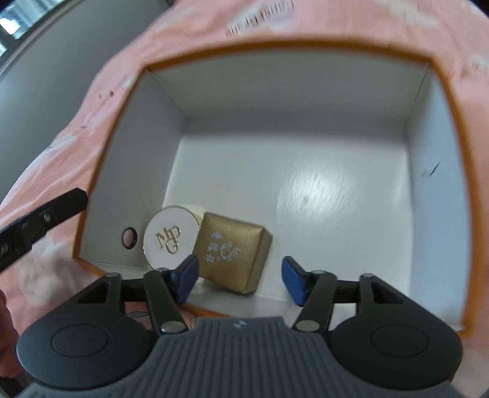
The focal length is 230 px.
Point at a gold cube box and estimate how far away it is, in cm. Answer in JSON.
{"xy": [231, 249], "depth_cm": 20.3}
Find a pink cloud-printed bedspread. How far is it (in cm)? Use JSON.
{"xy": [55, 272], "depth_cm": 20.4}
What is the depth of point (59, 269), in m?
0.20
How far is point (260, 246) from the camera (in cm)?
20.0
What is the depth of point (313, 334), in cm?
5.3
